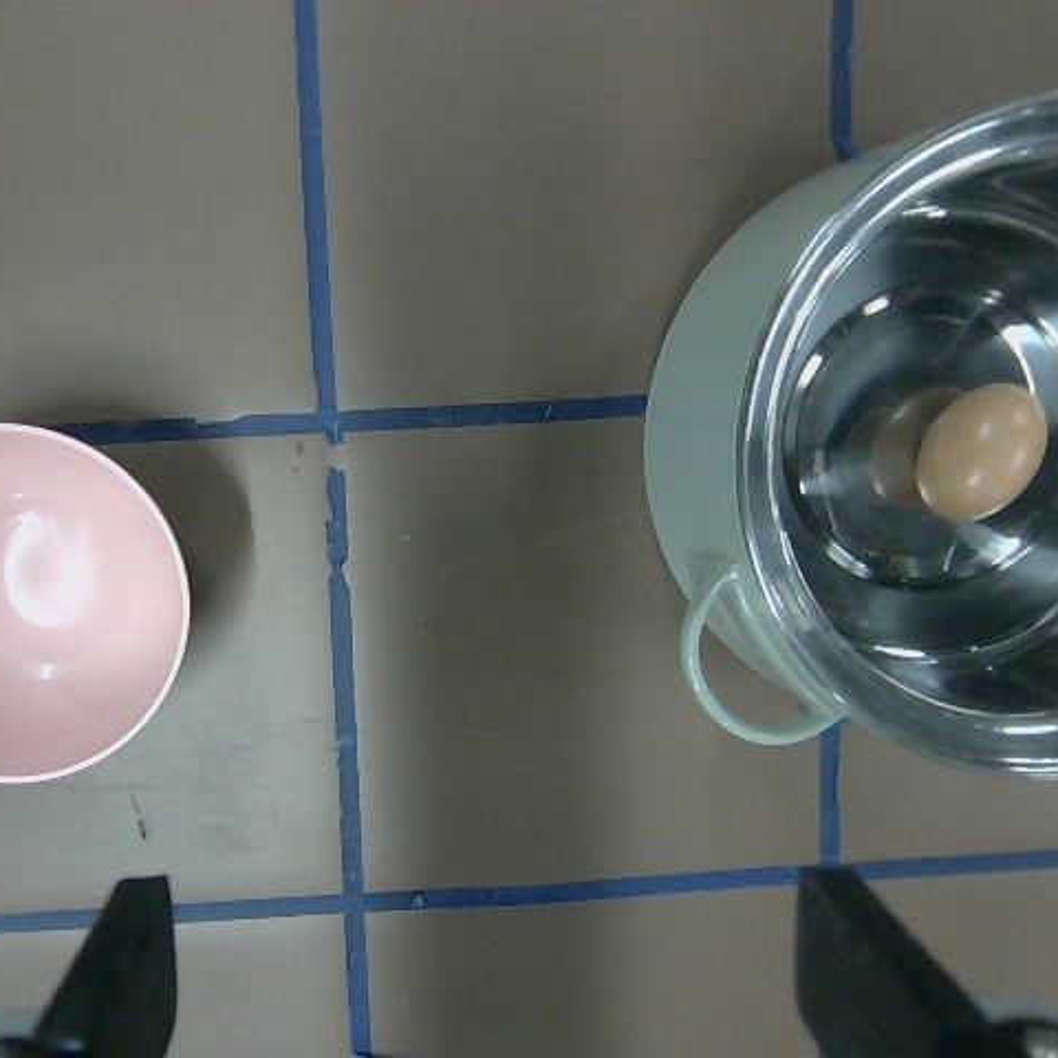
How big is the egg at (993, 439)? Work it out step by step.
Physical size ≈ 5.9 cm
Opposite edges: (927, 506), (1034, 398)
Apparent size = sqrt((1034 - 927)^2 + (506 - 398)^2) = 152 px
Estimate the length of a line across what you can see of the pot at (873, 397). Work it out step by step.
Physical size ≈ 20.2 cm
Opposite edges: (871, 155), (871, 726)
Apparent size = 726 - 155 = 571 px
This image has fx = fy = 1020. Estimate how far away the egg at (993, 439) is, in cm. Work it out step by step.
Depth = focal length * physical size / apparent size = 1020 * 5.9 / 152 = 39.6 cm
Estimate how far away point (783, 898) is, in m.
0.514
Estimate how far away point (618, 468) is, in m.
0.487
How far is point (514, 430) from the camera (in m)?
0.483
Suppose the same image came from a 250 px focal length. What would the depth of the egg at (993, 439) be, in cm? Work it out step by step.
Depth = focal length * physical size / apparent size = 250 * 5.9 / 152 = 9.7 cm
